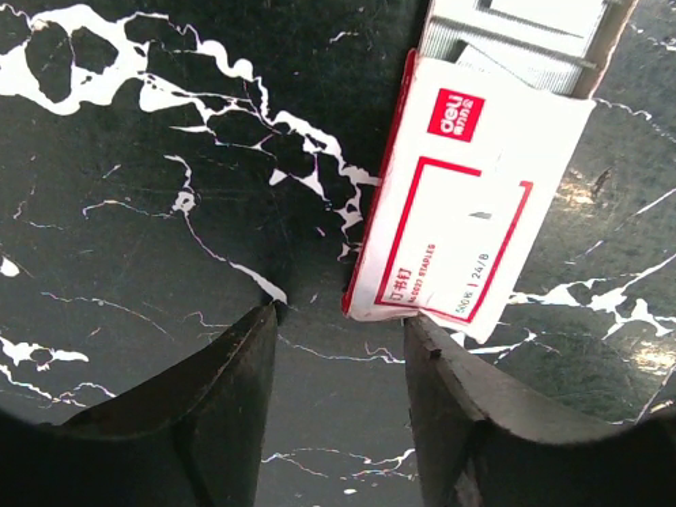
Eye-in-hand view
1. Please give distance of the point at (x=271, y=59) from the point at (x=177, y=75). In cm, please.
2.2 centimeters
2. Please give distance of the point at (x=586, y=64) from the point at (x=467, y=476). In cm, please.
8.9 centimeters
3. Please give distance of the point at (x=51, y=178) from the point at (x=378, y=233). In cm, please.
8.5 centimeters
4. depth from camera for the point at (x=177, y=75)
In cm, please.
12.2 centimeters
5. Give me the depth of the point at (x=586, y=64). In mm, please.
113 millimeters
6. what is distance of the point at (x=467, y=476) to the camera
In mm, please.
77 millimeters
